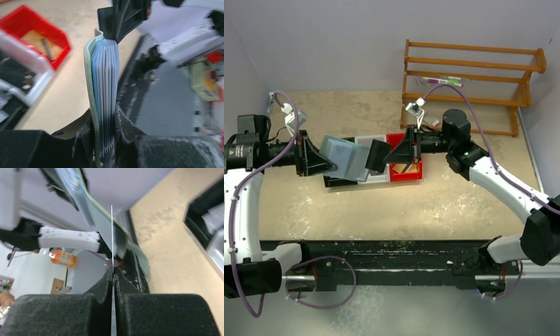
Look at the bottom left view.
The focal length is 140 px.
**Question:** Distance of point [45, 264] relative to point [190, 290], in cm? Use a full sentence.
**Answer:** A string stretched from point [190, 290] to point [45, 264] would measure 297.1 cm.

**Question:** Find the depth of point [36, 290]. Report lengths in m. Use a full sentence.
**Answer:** The camera sees point [36, 290] at a depth of 2.533 m.

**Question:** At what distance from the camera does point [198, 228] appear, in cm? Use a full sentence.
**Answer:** Point [198, 228] has a depth from the camera of 35.0 cm.

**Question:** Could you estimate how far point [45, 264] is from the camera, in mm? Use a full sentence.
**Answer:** Point [45, 264] has a depth from the camera of 2831 mm.

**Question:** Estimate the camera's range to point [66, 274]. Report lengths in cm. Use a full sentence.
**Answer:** The camera is separated from point [66, 274] by 306.9 cm.

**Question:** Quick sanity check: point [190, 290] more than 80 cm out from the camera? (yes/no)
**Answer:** No

